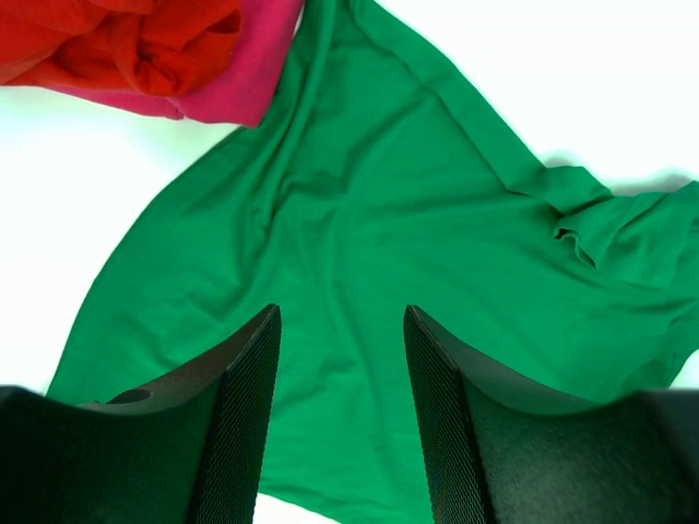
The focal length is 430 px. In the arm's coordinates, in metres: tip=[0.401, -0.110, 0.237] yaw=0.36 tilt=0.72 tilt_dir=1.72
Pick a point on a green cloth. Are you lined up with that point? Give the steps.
Green cloth: at (382, 193)
Going straight down, the gripper lands at: (296, 241)
Error right in the picture ≈ 0.074 m
Error up in the picture ≈ 0.040 m
Picture right, in the arm's axes = (cos(yaw), sin(yaw)) = (cos(0.36), sin(0.36)) = (0.936, 0.352)
Picture up, in the arm's axes = (-sin(yaw), cos(yaw)) = (-0.352, 0.936)
Move = error right × picture right + error up × picture up = 0.074 × (0.936, 0.352) + 0.040 × (-0.352, 0.936) = (0.055, 0.063) m
Target = tip + move = (0.401, -0.110) + (0.055, 0.063) = (0.456, -0.047) m
Distance to move = √(0.055² + 0.063²) = 0.084 m
Lined up (within 0.02 m)? 0.084 ≥ 0.02, so no
